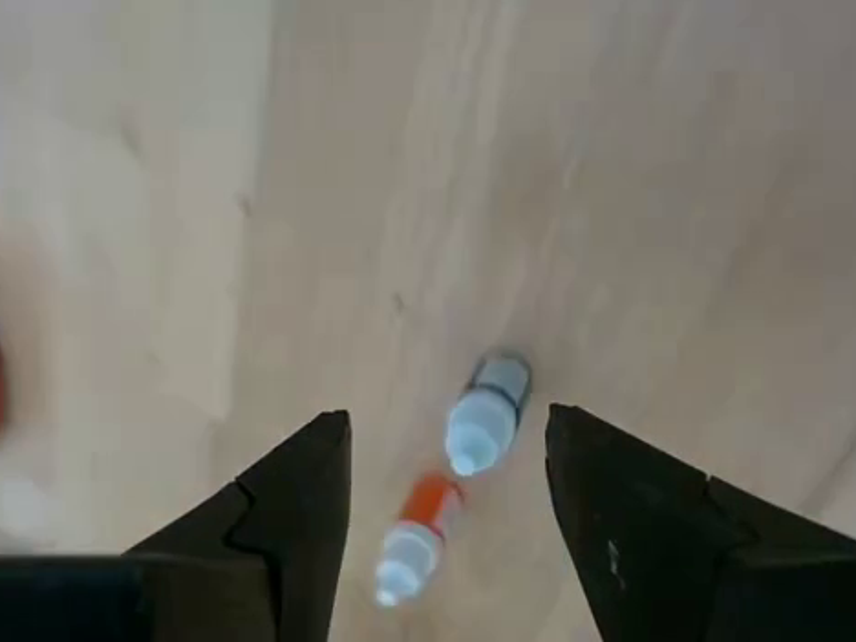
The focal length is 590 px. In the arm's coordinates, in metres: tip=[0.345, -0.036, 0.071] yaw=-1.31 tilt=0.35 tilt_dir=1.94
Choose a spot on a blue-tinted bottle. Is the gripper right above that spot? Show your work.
Blue-tinted bottle: at (489, 417)
Spot straight below the gripper: (510, 294)
Gap right in the picture ≈ 0.002 m
Gap up in the picture ≈ -0.022 m
Picture right, in the arm's axes = (cos(yaw), sin(yaw)) = (cos(-1.31), sin(-1.31)) = (0.258, -0.966)
Picture up, in the arm's axes = (-sin(yaw), cos(yaw)) = (0.966, 0.258)
Move = gap right · picture right + gap up · picture up = 0.002 · (0.258, -0.966) + (-0.022) · (0.966, 0.258) = (-0.021, -0.008) m
Target = tip + move = (0.345, -0.036) + (-0.021, -0.008) = (0.324, -0.044) m
Distance to move = √((-0.021)² + (-0.008)²) = 0.022 m
Lined up (within 0.02 m)? 0.022 ≥ 0.02, so no
